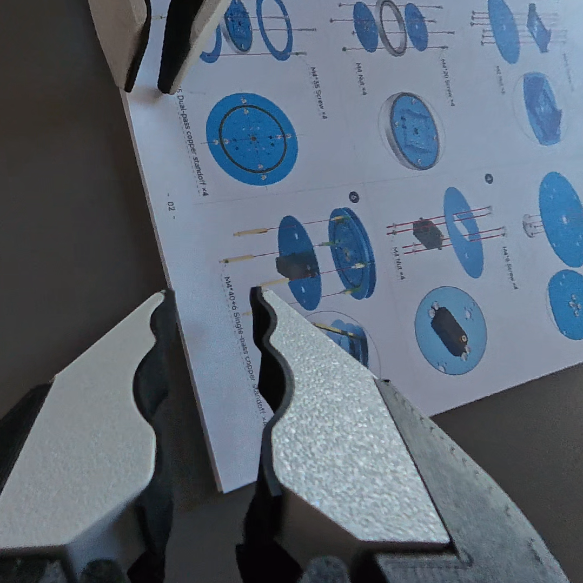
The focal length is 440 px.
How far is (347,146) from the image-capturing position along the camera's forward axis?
0.204m

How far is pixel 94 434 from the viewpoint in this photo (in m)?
0.074

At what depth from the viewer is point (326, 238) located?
0.625 ft

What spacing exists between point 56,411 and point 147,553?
82 millimetres

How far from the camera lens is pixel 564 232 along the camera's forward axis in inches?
10.06

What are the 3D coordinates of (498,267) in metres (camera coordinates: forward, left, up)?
(0.231, -0.096, 0.009)

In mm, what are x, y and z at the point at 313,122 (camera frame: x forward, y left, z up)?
(198, -7, 71)

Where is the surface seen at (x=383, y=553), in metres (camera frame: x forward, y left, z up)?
(0.062, -0.013, -0.038)

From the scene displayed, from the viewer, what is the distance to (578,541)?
21.7 centimetres

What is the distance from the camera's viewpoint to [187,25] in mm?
149

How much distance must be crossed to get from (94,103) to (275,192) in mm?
76

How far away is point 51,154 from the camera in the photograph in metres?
0.146

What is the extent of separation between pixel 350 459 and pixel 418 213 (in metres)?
0.158

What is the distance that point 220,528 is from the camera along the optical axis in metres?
0.145

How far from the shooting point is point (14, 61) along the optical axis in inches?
5.78
